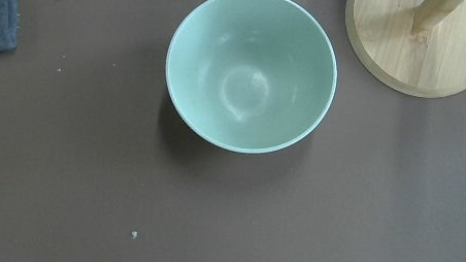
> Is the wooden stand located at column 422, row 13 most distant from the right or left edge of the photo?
left
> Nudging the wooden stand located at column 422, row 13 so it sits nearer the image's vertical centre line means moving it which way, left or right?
left
